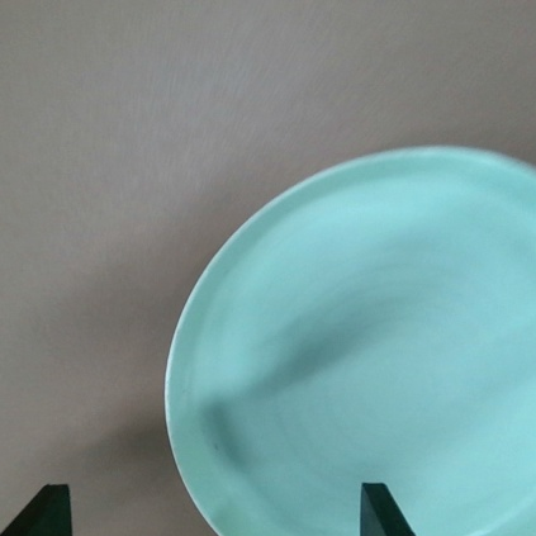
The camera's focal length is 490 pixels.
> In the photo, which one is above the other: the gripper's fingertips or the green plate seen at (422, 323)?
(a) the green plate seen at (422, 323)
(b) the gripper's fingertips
a
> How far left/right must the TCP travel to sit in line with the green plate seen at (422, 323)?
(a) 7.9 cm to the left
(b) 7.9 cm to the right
b
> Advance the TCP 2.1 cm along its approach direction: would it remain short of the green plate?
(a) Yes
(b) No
a
